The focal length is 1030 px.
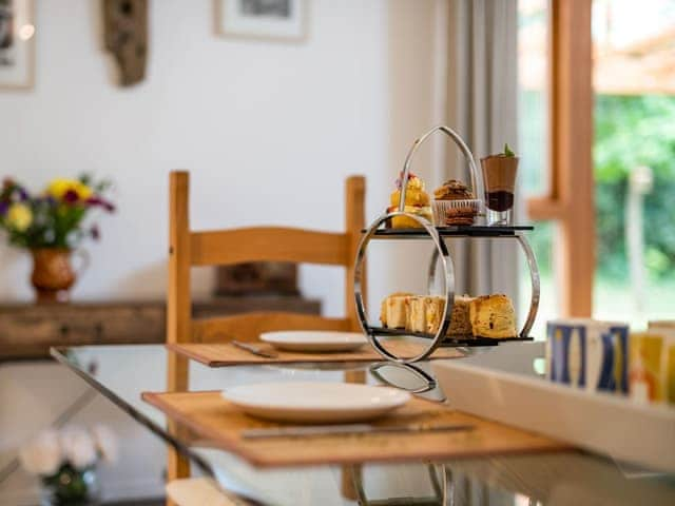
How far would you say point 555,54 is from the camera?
179 inches

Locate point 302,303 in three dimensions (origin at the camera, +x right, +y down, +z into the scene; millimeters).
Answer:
(-125, 178, 3635)

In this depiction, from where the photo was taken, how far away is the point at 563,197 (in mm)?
4551

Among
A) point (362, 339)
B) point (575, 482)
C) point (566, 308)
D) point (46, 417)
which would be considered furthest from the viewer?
point (566, 308)

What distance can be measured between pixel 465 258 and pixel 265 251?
6.71ft

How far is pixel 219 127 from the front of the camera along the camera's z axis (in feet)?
12.9

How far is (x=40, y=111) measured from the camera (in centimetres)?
368

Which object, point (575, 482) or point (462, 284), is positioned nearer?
point (575, 482)

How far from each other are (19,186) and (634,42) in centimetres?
293

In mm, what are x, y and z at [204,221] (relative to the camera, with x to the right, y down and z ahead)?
(-502, -117, 3857)

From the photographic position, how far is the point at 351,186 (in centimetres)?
223

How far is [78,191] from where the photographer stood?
350cm

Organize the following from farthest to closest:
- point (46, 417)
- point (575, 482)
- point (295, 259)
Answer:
point (46, 417) → point (295, 259) → point (575, 482)

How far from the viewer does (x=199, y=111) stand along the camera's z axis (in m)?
3.88

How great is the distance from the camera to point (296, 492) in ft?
2.52

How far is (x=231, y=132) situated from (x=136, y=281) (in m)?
0.68

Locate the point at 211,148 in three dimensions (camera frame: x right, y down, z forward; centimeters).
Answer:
(-48, -40, 390)

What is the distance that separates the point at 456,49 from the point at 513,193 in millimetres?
2836

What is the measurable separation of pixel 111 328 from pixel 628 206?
289 cm

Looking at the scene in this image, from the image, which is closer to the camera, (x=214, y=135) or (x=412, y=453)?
(x=412, y=453)

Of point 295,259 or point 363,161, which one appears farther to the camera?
point 363,161

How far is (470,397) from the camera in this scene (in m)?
1.05

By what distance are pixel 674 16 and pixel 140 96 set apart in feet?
8.73
